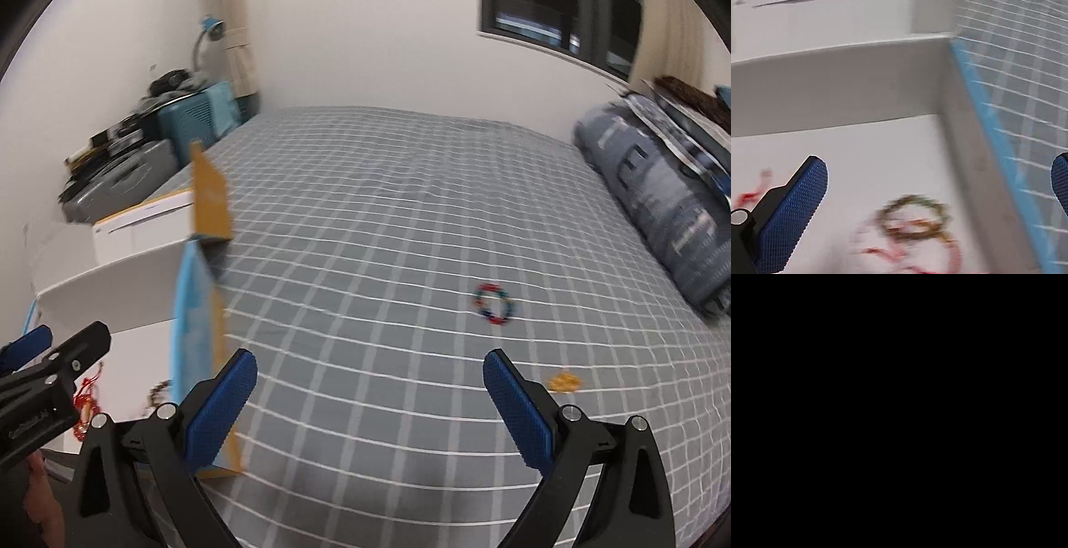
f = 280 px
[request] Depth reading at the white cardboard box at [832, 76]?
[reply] 27.0 cm
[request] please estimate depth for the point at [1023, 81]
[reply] 38.6 cm
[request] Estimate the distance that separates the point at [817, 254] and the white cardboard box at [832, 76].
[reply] 18.2 cm
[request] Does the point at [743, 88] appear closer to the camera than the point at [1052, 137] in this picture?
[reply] yes
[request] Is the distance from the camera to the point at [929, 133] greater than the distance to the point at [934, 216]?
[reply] yes
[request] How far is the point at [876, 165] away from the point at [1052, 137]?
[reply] 22.5 cm
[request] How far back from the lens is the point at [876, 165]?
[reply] 31.4 cm
